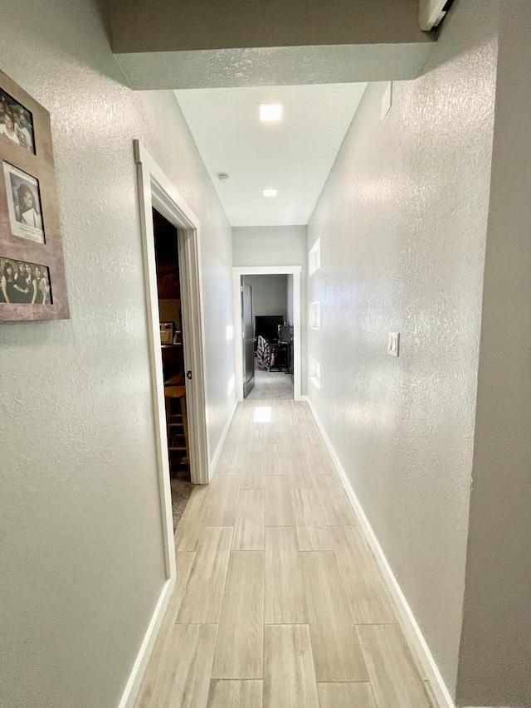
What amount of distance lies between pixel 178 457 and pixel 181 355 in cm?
110

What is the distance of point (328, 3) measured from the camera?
38.1 inches

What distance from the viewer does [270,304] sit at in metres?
8.36

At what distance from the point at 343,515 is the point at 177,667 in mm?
1231

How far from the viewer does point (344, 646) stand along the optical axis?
1.22 meters

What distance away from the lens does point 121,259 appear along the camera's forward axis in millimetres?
1069

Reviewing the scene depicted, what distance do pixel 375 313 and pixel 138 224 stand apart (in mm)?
1259

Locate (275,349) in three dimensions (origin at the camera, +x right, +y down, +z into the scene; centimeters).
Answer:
(25, -11, 753)

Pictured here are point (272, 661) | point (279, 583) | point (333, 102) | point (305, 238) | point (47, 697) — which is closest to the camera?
point (47, 697)

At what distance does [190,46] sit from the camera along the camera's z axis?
1.00 metres

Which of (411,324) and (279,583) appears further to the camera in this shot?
(279,583)

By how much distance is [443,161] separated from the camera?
99cm

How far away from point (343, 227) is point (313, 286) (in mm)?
1624

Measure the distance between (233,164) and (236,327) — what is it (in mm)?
2364

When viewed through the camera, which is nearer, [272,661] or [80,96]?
[80,96]

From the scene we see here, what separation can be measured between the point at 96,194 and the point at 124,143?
35 cm

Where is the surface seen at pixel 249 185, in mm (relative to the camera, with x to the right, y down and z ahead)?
(-166, -1729, 2975)

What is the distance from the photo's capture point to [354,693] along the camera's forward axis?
1.07 metres

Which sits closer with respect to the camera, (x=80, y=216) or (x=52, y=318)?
(x=52, y=318)

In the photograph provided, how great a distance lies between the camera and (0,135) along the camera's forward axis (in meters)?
0.55

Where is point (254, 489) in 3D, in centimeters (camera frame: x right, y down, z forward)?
(-9, 109, 234)

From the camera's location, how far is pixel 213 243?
9.70 ft

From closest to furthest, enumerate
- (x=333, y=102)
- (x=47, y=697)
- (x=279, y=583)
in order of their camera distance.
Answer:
(x=47, y=697) → (x=279, y=583) → (x=333, y=102)
